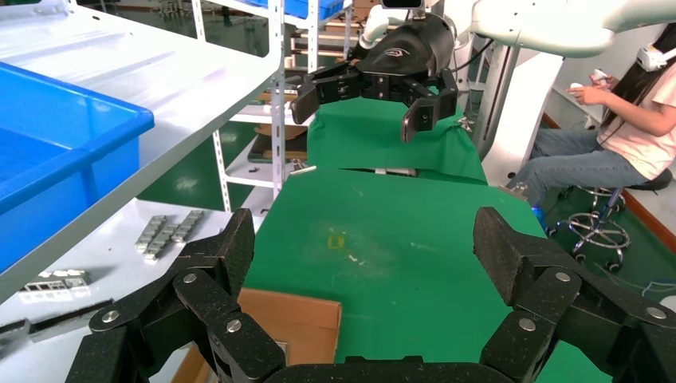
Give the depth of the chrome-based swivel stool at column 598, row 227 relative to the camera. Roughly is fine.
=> Around 2.0 meters.
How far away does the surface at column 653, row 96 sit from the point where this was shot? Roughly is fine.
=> Around 1.4 meters.
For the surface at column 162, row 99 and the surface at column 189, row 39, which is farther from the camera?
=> The surface at column 189, row 39.
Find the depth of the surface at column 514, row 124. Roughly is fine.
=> Around 1.8 meters.
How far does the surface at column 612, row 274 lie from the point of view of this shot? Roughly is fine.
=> Around 1.9 meters.
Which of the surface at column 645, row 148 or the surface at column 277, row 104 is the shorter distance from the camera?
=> The surface at column 277, row 104.
